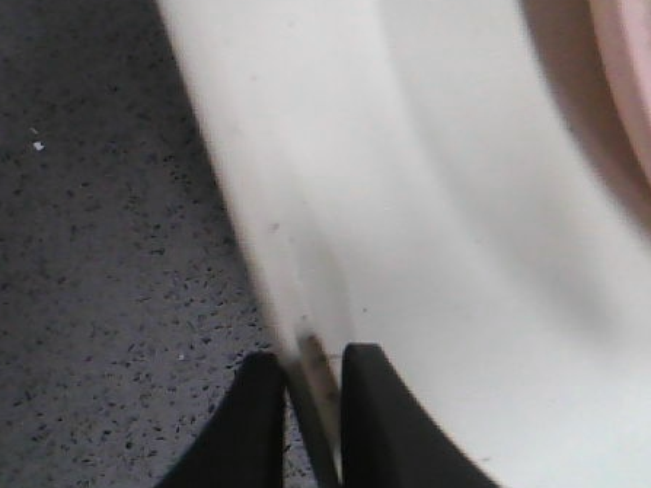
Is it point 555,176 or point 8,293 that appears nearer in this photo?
point 555,176

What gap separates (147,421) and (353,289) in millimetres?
120

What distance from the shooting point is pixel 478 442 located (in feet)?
0.492

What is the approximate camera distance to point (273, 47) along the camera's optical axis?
14.3 cm

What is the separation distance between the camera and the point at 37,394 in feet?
0.764

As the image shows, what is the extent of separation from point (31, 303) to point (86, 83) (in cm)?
7.5

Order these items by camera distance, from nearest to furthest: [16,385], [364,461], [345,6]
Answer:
[364,461], [345,6], [16,385]

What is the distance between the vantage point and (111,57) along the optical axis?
0.243 m

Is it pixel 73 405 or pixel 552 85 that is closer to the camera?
pixel 552 85

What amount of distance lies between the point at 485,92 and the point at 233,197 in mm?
66

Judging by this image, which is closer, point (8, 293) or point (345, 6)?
point (345, 6)

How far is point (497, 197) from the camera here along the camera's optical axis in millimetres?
158

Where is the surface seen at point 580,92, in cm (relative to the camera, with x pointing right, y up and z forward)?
(5.6, 3.3, 15.8)

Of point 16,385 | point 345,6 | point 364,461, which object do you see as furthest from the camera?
point 16,385

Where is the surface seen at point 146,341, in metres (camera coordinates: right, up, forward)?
(-0.060, -0.032, 0.241)

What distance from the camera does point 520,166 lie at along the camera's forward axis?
6.22 inches

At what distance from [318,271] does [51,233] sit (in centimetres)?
12.6

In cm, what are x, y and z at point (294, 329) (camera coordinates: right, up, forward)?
(-0.6, -1.7, 14.4)

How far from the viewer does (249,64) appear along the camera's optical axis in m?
0.142

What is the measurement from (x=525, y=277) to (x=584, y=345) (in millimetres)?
21

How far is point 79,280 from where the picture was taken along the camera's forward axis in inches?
9.34

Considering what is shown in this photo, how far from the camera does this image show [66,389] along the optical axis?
235mm
